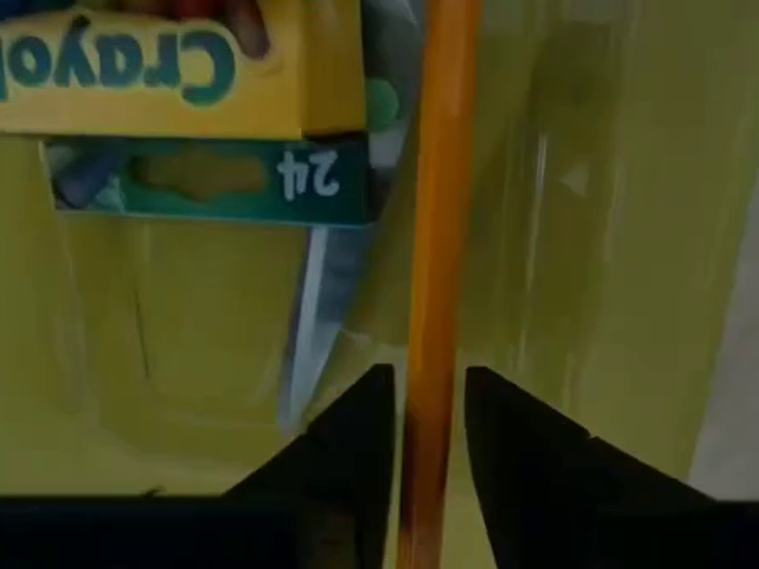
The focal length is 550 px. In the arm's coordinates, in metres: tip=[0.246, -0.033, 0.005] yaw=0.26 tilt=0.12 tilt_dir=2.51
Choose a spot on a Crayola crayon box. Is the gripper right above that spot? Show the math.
Crayola crayon box: pixel (201, 66)
Where the gripper would land: (435, 397)
Offset right in the picture ≈ -0.036 m
Offset up in the picture ≈ 0.059 m
Picture right, in the arm's axes = (cos(yaw), sin(yaw)) = (cos(0.26), sin(0.26)) = (0.966, 0.257)
Picture up, in the arm's axes = (-sin(yaw), cos(yaw)) = (-0.257, 0.966)
Move = offset right * picture right + offset up * picture up = -0.036 * (0.966, 0.257) + 0.059 * (-0.257, 0.966) = (-0.050, 0.048) m
New position = tip + move = (0.246, -0.033) + (-0.050, 0.048) = (0.196, 0.015) m
Length of the move = sqrt((-0.050)^2 + 0.048^2) = 0.069 m
Lined up (within 0.02 m)? 0.069 >= 0.02, so no
